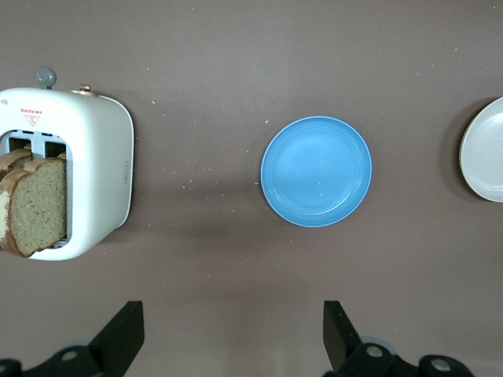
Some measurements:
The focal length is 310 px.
<question>Is the toaster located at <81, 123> to your left, gripper-wise?
1. No 2. Yes</question>
<answer>2</answer>
<question>For the TCP to reach the slice located at <32, 190>, what translation is needed in the TCP frame?
1. right 24cm / down 5cm / forward 18cm 2. left 24cm / up 5cm / forward 18cm 3. right 24cm / up 5cm / forward 18cm 4. left 24cm / down 5cm / forward 18cm</question>
<answer>2</answer>
<question>Checking alignment with the blue plate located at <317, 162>: does the arm go left or right?
1. right 2. left</question>
<answer>1</answer>
